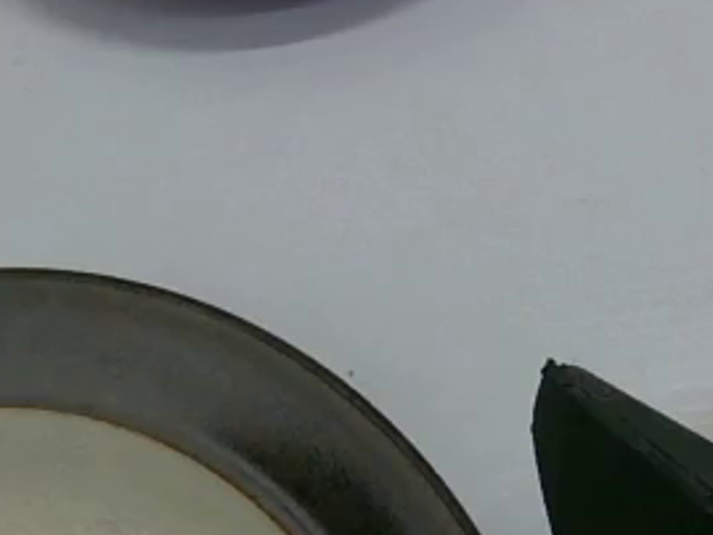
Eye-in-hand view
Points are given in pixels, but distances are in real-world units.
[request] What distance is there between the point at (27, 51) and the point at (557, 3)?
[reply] 150 mm
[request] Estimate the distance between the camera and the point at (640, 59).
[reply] 278 mm
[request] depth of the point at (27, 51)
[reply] 292 mm
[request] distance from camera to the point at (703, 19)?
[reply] 283 mm
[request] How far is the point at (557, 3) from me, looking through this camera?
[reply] 290 mm
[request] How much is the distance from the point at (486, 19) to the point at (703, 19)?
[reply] 57 mm
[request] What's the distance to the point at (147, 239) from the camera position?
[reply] 256 mm
